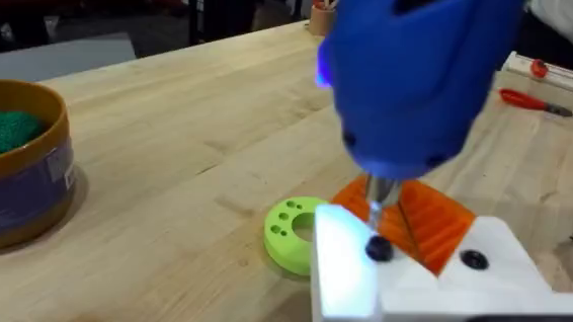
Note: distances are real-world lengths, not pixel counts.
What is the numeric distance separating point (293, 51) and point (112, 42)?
0.748m

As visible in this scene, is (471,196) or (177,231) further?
(471,196)

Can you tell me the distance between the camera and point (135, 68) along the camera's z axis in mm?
602

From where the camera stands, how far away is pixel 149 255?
1.059 ft

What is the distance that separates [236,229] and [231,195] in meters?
0.047

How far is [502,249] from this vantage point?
0.378 feet

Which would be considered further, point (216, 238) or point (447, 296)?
point (216, 238)

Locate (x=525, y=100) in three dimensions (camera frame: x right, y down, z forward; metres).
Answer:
(0.448, -0.113, 0.676)

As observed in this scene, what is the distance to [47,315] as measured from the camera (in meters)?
0.274

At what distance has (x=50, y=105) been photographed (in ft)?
1.147

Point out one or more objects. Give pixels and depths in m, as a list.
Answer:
- bucket (22,166): 0.285 m
- screw (379,247): 0.113 m

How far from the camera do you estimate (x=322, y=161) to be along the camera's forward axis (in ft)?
1.521

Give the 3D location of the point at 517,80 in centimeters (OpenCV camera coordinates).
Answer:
(48.3, -16.8, 75.4)

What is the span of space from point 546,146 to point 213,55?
1.916ft

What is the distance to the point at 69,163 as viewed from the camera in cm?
33.4

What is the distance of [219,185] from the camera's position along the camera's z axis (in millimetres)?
404

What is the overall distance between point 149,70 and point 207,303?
43.3 cm

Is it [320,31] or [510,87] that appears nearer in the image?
[510,87]
